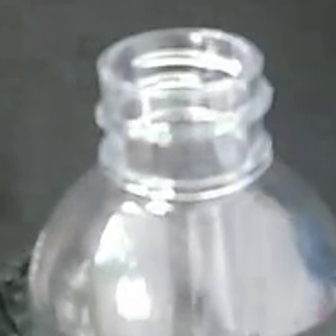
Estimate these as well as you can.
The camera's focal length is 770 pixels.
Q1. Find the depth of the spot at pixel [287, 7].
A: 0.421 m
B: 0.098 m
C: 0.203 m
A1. C

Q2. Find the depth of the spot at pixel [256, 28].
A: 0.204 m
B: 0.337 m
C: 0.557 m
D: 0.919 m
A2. A

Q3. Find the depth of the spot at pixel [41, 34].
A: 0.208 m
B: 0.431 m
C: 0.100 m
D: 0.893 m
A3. A

